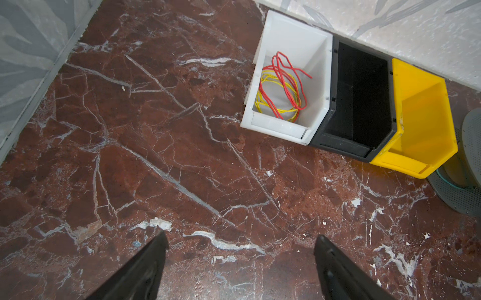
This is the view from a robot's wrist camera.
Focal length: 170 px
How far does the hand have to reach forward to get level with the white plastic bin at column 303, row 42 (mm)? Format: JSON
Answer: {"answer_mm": 294}
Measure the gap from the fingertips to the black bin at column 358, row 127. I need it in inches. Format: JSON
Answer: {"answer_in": 13.8}
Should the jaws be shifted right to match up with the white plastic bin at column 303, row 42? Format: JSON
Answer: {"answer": true}
